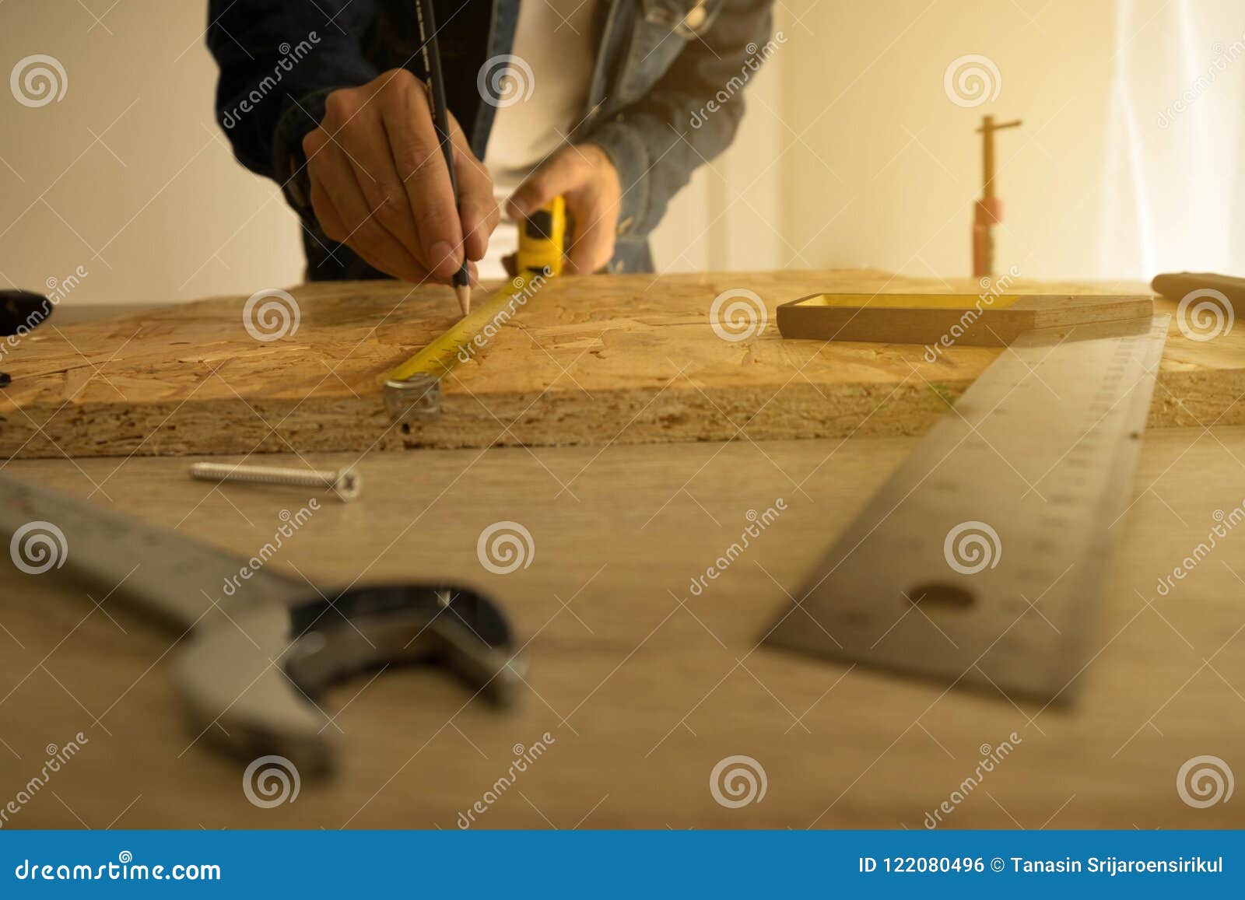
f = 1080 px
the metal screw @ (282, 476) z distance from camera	30.3cm
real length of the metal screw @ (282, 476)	4.8cm
